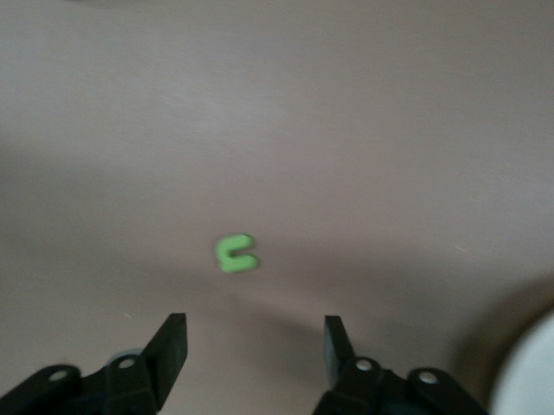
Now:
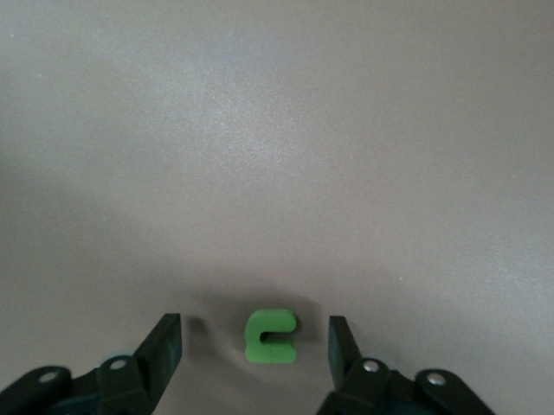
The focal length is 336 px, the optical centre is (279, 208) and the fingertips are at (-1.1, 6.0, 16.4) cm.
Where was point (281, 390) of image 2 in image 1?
[253, 289]
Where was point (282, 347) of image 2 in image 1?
[245, 259]
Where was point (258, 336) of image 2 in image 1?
[225, 253]
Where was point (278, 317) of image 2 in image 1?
[238, 239]
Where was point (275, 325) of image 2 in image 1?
[236, 244]
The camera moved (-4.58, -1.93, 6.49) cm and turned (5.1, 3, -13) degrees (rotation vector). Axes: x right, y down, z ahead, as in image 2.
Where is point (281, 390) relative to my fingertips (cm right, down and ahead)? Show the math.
Match in image 1: (253, 289)
Lens distortion: small
With the camera's turn undone = (253, 289) rotated by (-5.1, -3, 13) degrees = (213, 312)
Shift in y = 312 - 390 = -78 px
Pixels from centre = 312 - 208 = 104 px
Depth = (focal length * move down - pixels from centre * move ahead) / shift = (336 * (-1.93) - 104 * 6.49) / (-78) = (-648.48 - 674.96) / (-78) = -1323.44 / (-78) = 17.0 cm
Right of the camera = (x - centre x) * depth / focal length = (281 - 279) * 17.0 / 336 = 0.1 cm
Down from the camera = (y - centre y) * depth / focal length = (390 - 208) * 17.0 / 336 = 9.2 cm
From the fingertips = (right, down, depth) - fingertips = (0.1, 9.2, 17.0) - (-1.1, 6.0, 16.4) = (1.2, 3.2, 0.6) cm
Is that point where the fingertips would close? no
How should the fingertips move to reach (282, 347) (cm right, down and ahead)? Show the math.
Match in image 1: (245, 259)
Lens distortion: small
With the camera's turn undone = (245, 259) rotated by (-5.1, -3, 13) degrees = (212, 279)
Shift in x = 212 - 282 = -70 px
Pixels from centre = 212 - 279 = -67 px
Depth = (focal length * move right - pixels from centre * move ahead) / shift = (336 * (-4.58) - (-67) * 6.49) / (-70) = (-1538.88 - (-434.83)) / (-70) = -1104.05 / (-70) = 15.8 cm
Right of the camera = (x - centre x) * depth / focal length = (282 - 279) * 15.8 / 336 = 0.1 cm
Down from the camera = (y - centre y) * depth / focal length = (347 - 208) * 15.8 / 336 = 6.5 cm
From the fingertips = (right, down, depth) - fingertips = (0.1, 6.5, 15.8) - (-1.1, 6.0, 16.4) = (1.2, 0.5, -0.6) cm
Is that point where the fingertips would close? yes
